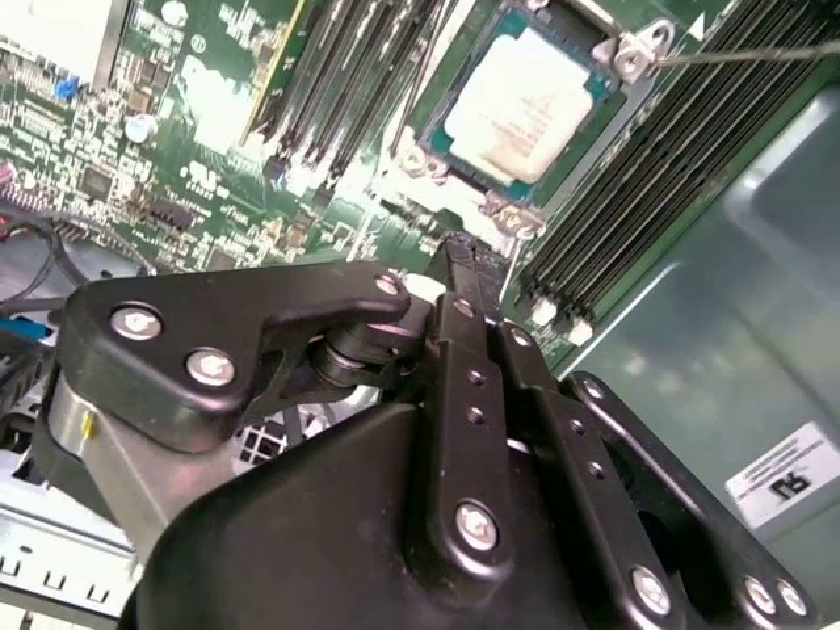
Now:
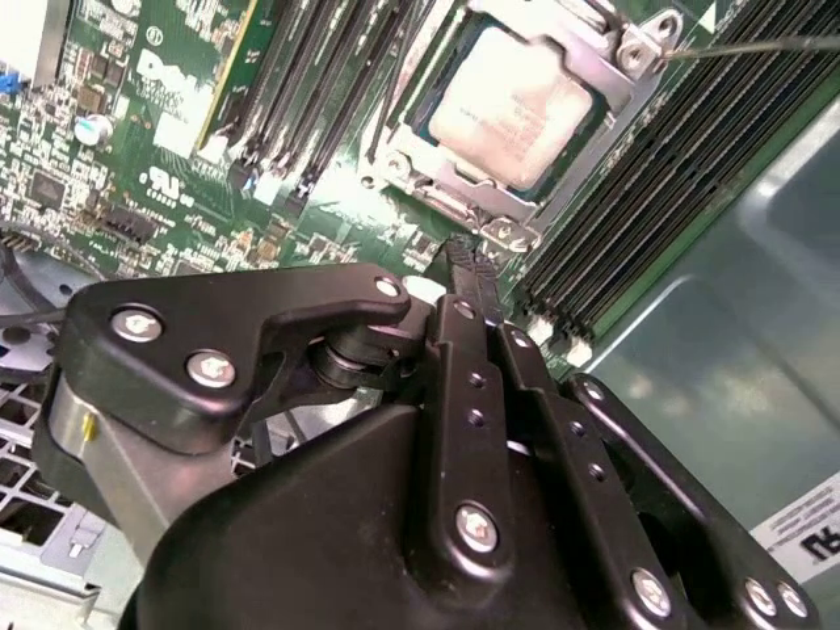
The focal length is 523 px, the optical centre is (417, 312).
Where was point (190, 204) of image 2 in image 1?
[226, 195]
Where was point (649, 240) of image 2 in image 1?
[644, 229]
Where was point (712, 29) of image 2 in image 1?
[700, 37]
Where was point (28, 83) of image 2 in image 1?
[85, 86]
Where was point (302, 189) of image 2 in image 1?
[330, 182]
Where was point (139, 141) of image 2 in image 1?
[182, 138]
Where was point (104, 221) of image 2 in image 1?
[148, 211]
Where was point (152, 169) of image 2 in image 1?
[192, 164]
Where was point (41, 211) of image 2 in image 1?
[89, 202]
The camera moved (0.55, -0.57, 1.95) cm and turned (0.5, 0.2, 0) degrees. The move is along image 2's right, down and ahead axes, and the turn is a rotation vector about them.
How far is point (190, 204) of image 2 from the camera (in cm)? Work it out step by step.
Same point in image 1: (226, 195)
Lens distortion: small
With the camera's turn undone = (226, 195) rotated by (-0.5, -0.2, 0) degrees = (224, 200)
Shift in x = 224 - 190 = 34 px
Pixels from centre = 224 - 417 = -193 px
Depth = (focal length × move right - pixels from centre × move ahead) / shift = (523 × 0.55 - (-193) × 1.95) / 34 = (287.65 - (-376.35)) / 34 = 664 / 34 = 19.5 cm
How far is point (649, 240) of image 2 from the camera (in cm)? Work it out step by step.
Same point in image 1: (644, 229)
Lens distortion: small
With the camera's turn undone = (644, 229) rotated by (-0.5, -0.2, 0) degrees = (642, 234)
Shift in x = 642 - 649 = -7 px, too small to triangulate
Estimated depth ≈ 19.8 cm
